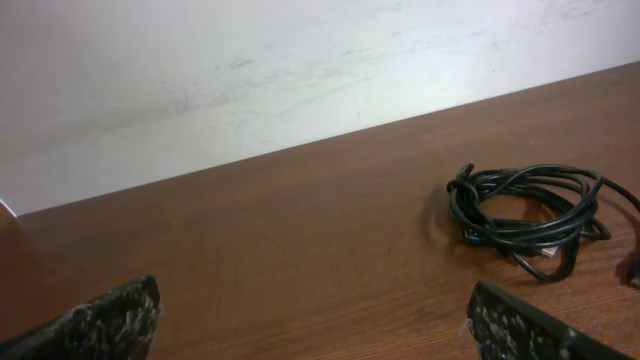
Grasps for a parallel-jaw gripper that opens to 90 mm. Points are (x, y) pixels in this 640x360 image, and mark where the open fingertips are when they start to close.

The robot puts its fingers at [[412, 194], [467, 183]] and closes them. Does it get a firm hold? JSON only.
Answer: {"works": false, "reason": "finger_hits_object"}

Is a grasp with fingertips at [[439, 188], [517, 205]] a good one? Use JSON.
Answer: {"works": true}

